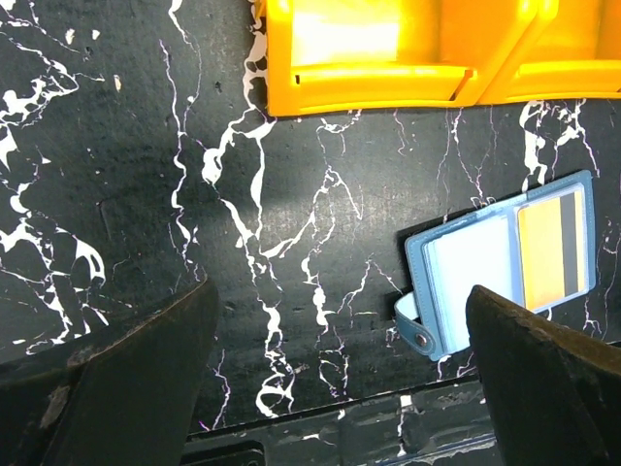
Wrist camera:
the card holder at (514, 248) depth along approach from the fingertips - 10.8 cm.
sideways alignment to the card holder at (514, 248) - Right 12.6 cm.
